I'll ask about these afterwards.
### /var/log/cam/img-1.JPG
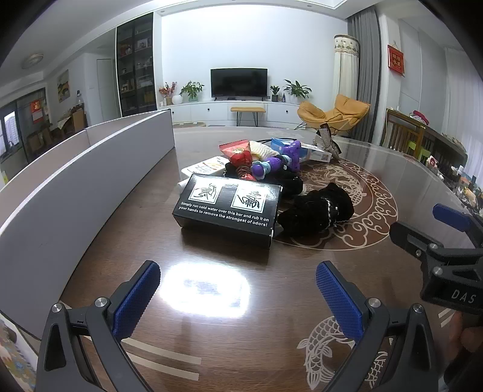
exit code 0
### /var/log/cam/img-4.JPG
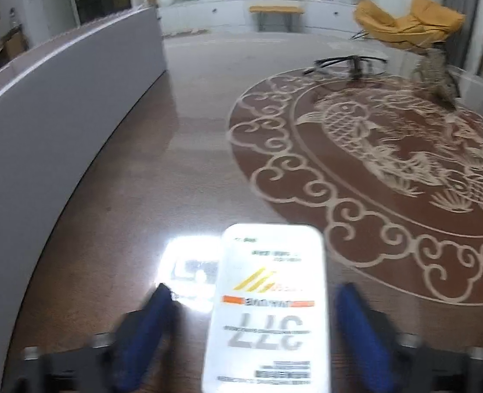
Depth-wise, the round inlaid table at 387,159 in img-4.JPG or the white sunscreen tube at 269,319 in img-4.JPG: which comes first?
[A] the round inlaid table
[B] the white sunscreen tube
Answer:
B
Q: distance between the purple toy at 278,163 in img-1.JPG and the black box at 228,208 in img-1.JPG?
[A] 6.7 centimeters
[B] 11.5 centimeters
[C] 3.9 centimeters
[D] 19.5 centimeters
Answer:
B
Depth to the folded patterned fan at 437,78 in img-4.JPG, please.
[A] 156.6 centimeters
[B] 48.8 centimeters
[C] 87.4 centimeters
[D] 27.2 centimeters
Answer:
D
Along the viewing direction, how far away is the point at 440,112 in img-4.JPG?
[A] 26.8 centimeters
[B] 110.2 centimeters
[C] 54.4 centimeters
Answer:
A
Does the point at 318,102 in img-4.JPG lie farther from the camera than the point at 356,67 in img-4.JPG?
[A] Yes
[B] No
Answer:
B
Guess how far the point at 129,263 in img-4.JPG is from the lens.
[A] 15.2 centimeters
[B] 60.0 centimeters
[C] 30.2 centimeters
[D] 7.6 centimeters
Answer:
A
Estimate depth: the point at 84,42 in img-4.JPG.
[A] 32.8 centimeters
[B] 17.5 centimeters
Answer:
B
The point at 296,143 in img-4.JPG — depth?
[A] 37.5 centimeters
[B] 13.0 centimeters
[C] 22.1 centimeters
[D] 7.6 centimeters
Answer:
C
